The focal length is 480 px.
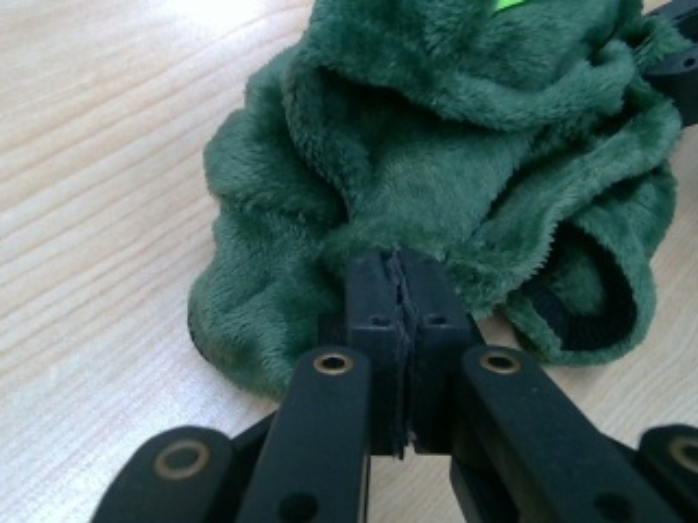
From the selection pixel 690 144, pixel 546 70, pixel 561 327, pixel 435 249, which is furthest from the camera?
pixel 690 144

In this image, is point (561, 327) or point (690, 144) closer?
point (561, 327)

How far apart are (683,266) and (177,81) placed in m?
0.21

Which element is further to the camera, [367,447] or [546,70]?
[546,70]

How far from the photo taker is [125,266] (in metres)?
0.15

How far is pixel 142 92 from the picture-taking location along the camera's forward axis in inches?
7.03

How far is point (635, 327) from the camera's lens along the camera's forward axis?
0.438ft

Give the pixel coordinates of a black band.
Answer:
(594, 317)

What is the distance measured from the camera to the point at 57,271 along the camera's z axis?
0.478ft

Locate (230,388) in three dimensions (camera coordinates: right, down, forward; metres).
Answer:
(-0.035, 0.038, 0.139)

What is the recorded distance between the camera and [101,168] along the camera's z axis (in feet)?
0.53

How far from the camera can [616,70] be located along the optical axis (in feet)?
0.42

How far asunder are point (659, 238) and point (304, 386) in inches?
5.12

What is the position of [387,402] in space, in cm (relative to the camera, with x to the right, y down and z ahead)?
(0.6, 2.4, 8.0)

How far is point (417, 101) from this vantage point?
117mm

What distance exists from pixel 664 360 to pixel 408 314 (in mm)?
127

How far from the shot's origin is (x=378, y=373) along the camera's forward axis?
7.9 centimetres

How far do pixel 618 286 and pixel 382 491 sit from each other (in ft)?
0.29
